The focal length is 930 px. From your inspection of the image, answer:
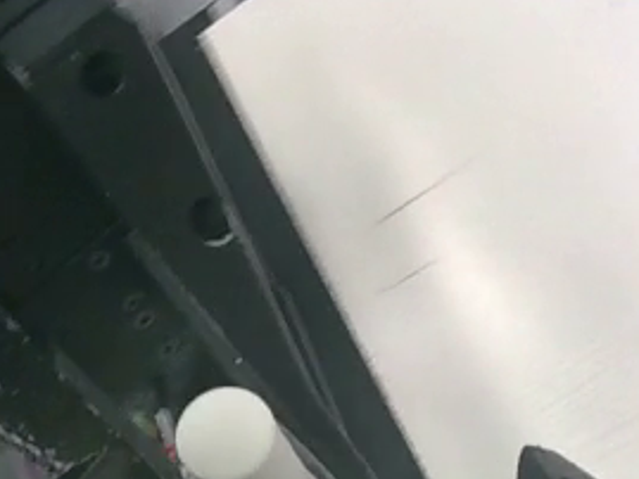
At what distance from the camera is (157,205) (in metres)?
0.166

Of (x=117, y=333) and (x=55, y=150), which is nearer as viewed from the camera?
(x=55, y=150)

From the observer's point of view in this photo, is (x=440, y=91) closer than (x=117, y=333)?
No

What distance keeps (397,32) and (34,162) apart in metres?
0.451

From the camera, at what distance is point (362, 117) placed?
0.578 metres

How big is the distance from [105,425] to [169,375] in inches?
1.25

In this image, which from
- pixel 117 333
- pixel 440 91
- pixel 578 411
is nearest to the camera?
pixel 117 333

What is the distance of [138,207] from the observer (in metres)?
0.164

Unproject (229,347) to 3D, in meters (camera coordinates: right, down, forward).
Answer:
(-0.017, 0.021, 0.175)

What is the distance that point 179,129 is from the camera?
6.50 inches

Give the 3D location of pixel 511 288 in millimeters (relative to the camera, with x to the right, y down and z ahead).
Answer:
(102, 26, 491)

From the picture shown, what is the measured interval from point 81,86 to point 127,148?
13 millimetres

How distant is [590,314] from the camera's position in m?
0.467

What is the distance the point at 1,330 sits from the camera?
0.158 m

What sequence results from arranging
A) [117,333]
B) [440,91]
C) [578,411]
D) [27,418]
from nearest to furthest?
[27,418], [117,333], [578,411], [440,91]

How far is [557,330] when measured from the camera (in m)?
0.471

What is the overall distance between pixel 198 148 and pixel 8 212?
36mm

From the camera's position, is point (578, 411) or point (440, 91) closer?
point (578, 411)

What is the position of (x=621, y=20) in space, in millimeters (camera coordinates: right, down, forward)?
(167, -120, 528)

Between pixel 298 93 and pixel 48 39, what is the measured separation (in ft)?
1.515

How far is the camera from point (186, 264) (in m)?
0.169

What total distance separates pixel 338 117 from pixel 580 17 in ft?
0.498

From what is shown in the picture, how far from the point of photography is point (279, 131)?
601mm
